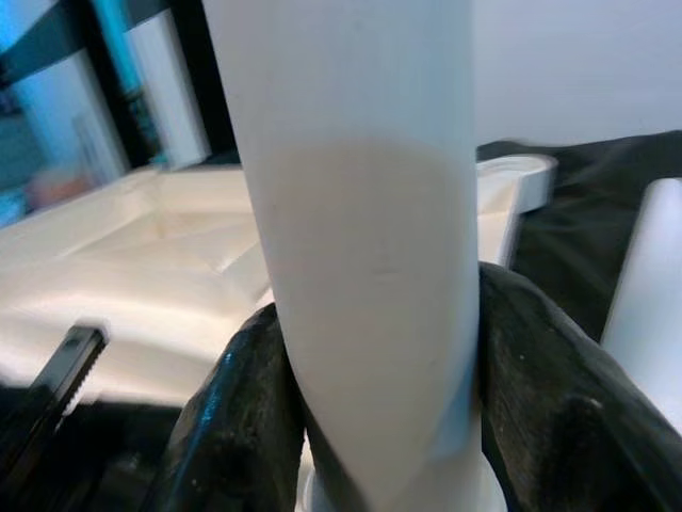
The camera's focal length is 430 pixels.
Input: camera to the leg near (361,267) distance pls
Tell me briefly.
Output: 2.4 inches or so.
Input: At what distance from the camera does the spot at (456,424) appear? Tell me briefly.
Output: Roughly 2.8 inches from the viewpoint.
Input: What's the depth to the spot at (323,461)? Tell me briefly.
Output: The depth is 3.0 inches.
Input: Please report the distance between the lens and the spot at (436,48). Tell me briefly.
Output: It's about 2.2 inches away.
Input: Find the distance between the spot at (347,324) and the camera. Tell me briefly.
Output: I'd estimate 2.5 inches.
